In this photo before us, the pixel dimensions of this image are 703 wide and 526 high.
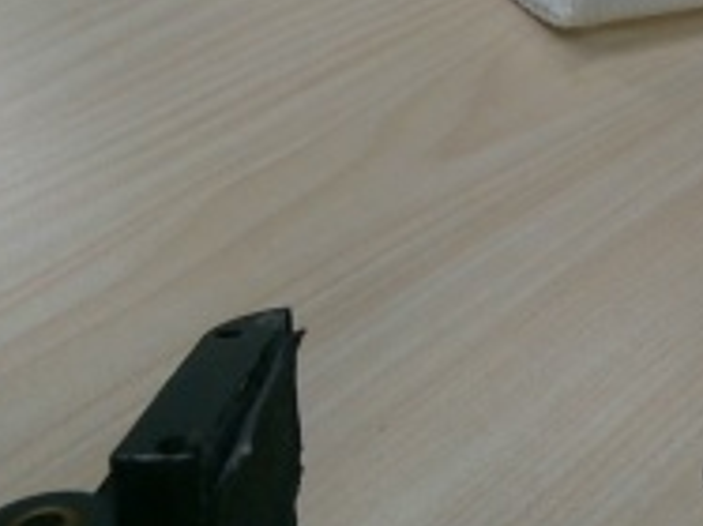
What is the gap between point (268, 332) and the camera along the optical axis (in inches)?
3.61

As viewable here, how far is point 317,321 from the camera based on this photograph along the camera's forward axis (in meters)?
0.199

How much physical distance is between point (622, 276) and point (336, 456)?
8.8 cm

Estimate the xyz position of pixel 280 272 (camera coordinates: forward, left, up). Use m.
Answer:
(0.210, 0.017, -0.003)

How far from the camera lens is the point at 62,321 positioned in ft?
0.663

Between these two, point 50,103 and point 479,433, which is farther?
point 50,103

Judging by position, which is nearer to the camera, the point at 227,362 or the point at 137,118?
the point at 227,362

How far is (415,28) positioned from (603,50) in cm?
6.4

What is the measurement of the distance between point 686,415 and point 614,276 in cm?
4.3

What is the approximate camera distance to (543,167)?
23.3 centimetres

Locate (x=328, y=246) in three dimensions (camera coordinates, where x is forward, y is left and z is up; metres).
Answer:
(0.215, 0.005, 0.004)

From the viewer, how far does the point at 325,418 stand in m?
0.181

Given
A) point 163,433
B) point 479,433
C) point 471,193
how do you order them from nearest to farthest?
point 163,433 → point 479,433 → point 471,193

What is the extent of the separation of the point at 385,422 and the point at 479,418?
0.021 metres

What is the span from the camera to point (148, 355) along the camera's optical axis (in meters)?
0.194

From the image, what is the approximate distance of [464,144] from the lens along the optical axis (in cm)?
24.0

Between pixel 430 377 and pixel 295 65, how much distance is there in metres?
0.125

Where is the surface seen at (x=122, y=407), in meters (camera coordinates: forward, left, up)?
(0.185, 0.050, -0.032)

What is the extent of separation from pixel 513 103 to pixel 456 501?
0.134 m

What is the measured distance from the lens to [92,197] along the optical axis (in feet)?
0.755

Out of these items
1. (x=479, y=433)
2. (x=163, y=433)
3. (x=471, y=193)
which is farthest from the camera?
(x=471, y=193)

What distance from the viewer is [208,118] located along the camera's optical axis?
0.250 metres
